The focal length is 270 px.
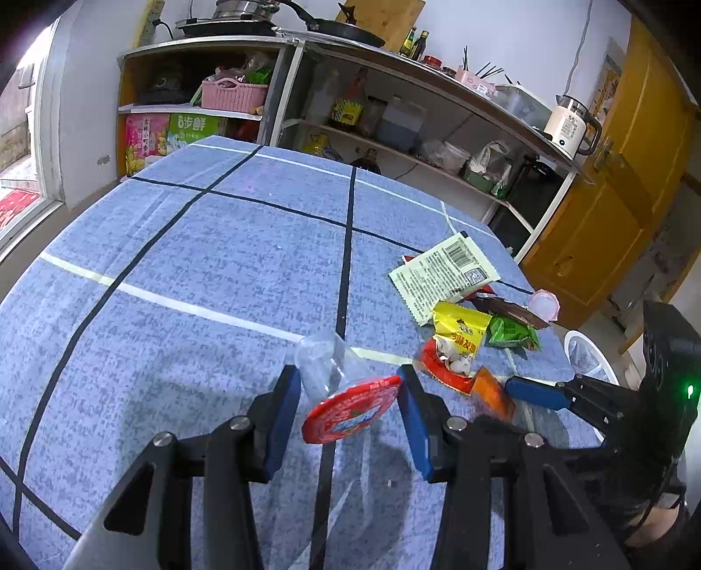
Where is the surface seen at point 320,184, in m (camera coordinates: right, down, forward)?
(-0.035, -0.156, 0.339)

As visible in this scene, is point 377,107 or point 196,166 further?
point 377,107

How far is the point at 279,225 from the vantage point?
24.1 cm

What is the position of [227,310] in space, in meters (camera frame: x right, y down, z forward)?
(-0.075, 0.006, 0.157)

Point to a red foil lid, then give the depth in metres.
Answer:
(350, 415), 0.102 metres

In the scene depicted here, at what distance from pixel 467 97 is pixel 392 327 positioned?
0.859 metres

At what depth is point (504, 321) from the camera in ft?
0.724

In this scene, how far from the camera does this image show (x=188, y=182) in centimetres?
24.8

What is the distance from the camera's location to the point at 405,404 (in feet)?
0.331

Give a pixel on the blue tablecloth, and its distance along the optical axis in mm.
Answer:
(197, 272), 169 mm

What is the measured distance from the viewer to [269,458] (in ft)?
0.222

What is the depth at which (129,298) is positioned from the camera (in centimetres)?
13.4

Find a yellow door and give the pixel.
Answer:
(614,197)

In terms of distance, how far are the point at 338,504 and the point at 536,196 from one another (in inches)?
52.15

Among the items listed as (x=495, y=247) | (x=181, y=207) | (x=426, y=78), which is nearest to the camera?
(x=181, y=207)

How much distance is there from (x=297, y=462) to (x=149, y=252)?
181mm

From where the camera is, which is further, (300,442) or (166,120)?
(166,120)

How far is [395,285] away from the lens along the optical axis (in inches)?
9.14

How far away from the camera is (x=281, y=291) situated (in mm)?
184

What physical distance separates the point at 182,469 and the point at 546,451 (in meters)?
0.113
